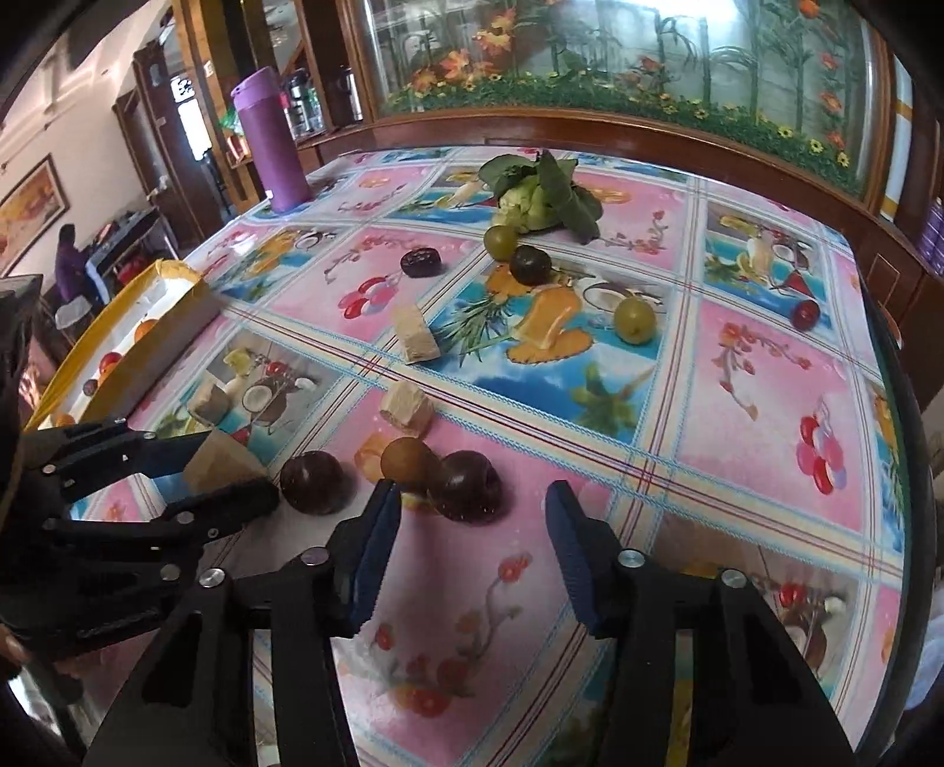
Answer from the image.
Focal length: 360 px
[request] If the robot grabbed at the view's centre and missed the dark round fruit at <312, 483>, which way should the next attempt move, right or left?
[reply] Left.
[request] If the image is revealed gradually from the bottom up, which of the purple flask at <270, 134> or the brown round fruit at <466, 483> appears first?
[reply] The brown round fruit.
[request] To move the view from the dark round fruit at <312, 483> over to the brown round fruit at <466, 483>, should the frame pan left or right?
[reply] Right.
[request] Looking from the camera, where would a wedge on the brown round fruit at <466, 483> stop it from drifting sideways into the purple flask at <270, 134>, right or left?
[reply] Left.
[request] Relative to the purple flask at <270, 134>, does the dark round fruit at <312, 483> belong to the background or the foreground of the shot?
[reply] The foreground.
